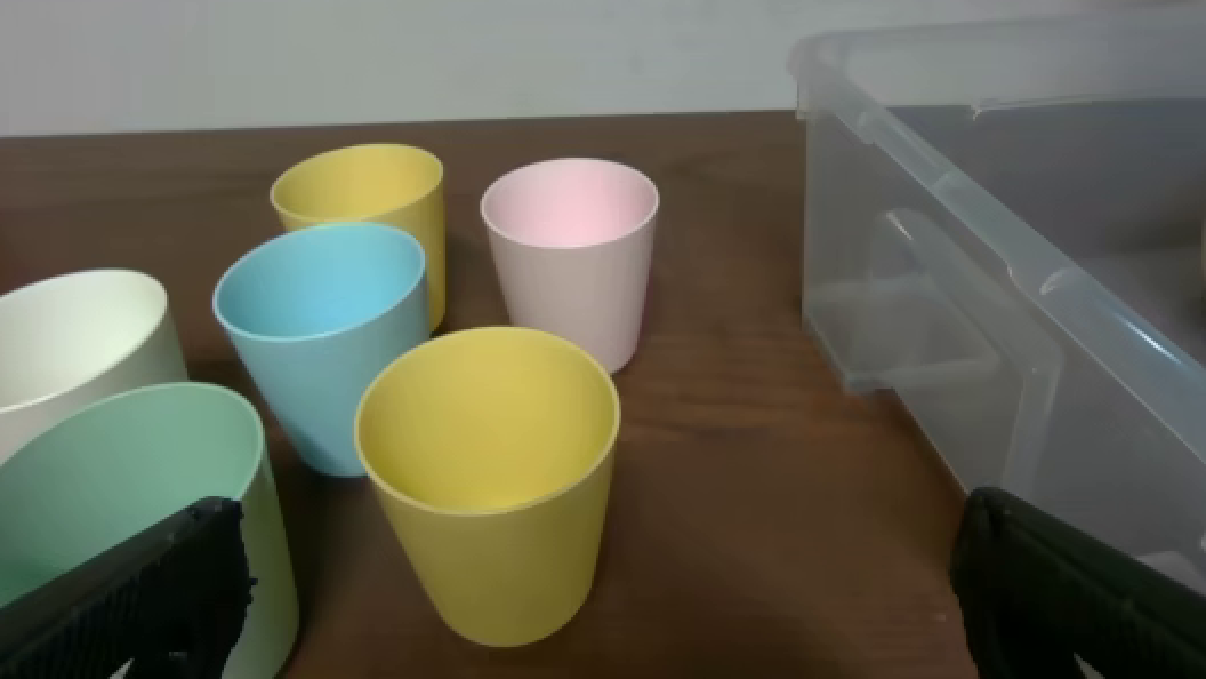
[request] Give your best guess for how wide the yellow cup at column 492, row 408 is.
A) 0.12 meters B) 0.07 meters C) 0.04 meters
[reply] B
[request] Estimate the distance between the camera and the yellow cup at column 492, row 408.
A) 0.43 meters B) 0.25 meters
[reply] B
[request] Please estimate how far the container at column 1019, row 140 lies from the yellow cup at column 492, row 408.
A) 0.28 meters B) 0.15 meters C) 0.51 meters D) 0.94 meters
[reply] A
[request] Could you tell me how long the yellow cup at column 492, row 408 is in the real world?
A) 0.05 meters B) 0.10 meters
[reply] B
